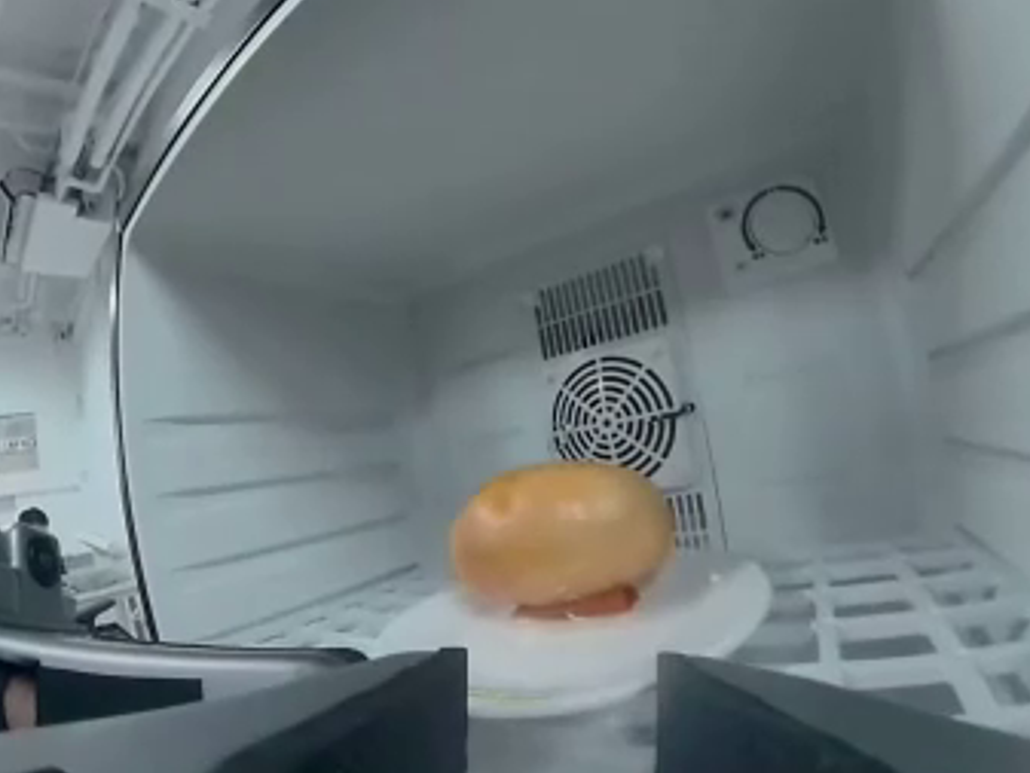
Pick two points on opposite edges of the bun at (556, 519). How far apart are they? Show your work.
Real span ~ 5.3 cm
Opposite edges: (546, 466), (573, 601)
Span in the image = sqrt((573 - 546)**2 + (601 - 466)**2) = 138 px
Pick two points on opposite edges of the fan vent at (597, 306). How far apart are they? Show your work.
Real span ~ 8.6 cm
Opposite edges: (536, 323), (663, 288)
Span in the image = sqrt((663 - 536)**2 + (323 - 288)**2) = 132 px
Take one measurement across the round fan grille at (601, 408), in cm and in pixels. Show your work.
Real span ~ 8.0 cm
Opposite edges: (554, 399), (677, 424)
Span in the image = sqrt((677 - 554)**2 + (424 - 399)**2) = 126 px
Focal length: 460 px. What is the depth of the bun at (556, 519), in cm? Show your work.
Depth = focal length * real span / span in the image = 460 * 5.3 / 138 = 17.7 cm
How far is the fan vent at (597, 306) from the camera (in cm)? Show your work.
Depth = focal length * real span / span in the image = 460 * 8.6 / 132 = 30.0 cm
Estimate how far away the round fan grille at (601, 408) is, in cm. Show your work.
Depth = focal length * real span / span in the image = 460 * 8.0 / 126 = 29.2 cm
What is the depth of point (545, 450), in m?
0.307
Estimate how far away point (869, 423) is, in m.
0.217
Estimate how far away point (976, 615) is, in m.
0.112
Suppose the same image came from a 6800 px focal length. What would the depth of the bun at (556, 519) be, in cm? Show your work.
Depth = focal length * real span / span in the image = 6800 * 5.3 / 138 = 261.2 cm
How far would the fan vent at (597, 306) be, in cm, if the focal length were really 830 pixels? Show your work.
Depth = focal length * real span / span in the image = 830 * 8.6 / 132 = 54.1 cm
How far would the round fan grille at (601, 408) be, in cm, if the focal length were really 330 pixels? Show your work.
Depth = focal length * real span / span in the image = 330 * 8.0 / 126 = 21.0 cm
